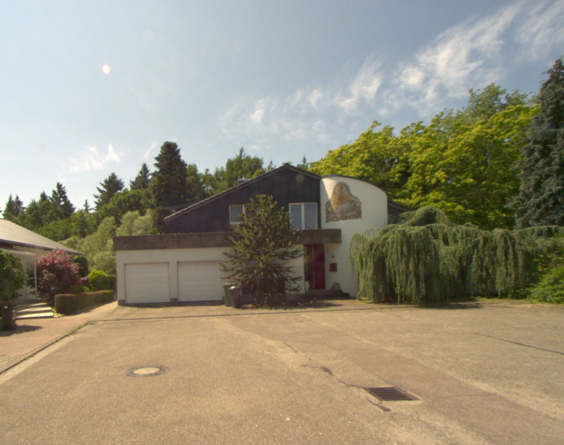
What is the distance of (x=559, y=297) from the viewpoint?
1396 cm

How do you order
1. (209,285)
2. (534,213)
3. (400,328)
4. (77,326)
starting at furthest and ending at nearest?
1. (534,213)
2. (209,285)
3. (77,326)
4. (400,328)

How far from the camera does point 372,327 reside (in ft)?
34.4

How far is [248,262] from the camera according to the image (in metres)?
16.0

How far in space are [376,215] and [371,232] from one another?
0.94 m

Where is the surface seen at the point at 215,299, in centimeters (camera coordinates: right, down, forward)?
(-345, 391, 1720)

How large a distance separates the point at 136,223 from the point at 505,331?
52.4m

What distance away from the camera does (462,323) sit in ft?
35.8

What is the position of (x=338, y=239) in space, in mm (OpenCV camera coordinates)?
(2664, 937, 18889)

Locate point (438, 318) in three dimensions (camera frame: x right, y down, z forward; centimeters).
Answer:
(481, 313, 1198)

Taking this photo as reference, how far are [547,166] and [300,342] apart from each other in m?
30.3

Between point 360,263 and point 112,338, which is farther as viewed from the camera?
point 360,263

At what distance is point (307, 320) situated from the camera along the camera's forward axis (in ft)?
39.5

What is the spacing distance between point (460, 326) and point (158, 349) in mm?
8261

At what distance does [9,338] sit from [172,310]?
7.21 m

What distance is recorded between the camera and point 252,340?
8.68 m

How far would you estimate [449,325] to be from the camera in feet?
35.2

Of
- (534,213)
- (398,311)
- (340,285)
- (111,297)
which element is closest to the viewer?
(398,311)

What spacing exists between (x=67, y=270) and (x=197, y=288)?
681cm

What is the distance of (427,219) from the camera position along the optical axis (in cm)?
1959

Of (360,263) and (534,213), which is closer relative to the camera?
(360,263)

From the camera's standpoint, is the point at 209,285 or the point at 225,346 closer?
the point at 225,346

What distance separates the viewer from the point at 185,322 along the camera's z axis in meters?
11.8
